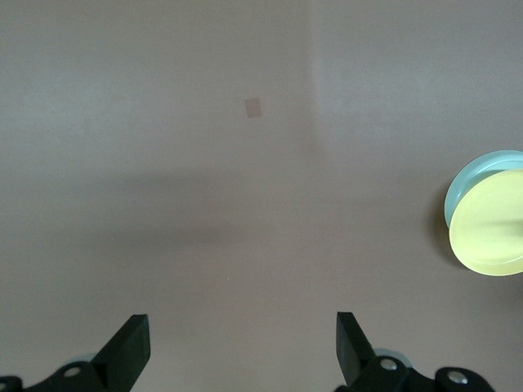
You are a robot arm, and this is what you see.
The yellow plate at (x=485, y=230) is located 0.42 m from the end effector's fingertips.
